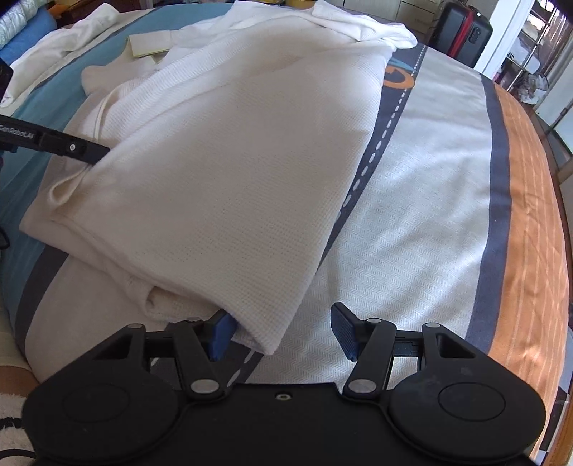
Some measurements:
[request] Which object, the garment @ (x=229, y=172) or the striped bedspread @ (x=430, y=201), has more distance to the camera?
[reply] striped bedspread
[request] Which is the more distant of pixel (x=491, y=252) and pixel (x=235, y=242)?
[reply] pixel (x=491, y=252)
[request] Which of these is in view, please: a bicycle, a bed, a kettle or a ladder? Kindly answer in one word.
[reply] Bed
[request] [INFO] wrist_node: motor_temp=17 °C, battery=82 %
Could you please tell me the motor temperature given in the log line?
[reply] 17 °C
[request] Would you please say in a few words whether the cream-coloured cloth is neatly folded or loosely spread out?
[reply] Loosely spread out
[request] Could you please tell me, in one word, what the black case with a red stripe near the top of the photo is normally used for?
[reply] Travel
